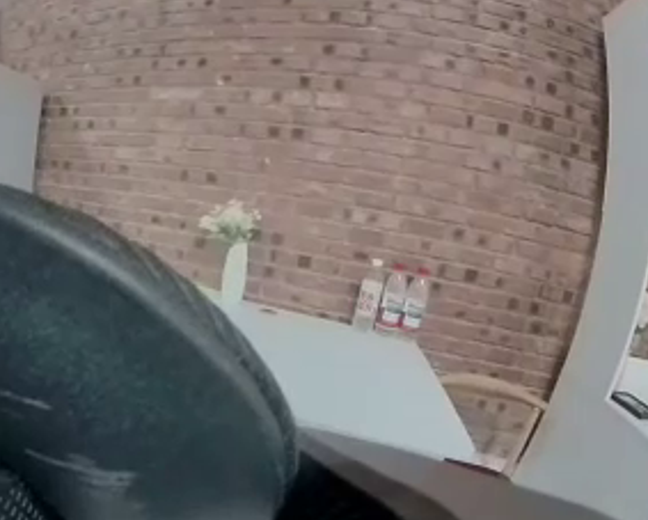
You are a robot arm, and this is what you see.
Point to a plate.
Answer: not in the image
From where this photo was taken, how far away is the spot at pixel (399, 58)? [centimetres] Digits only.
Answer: 112.0
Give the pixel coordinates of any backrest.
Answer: (67, 353)
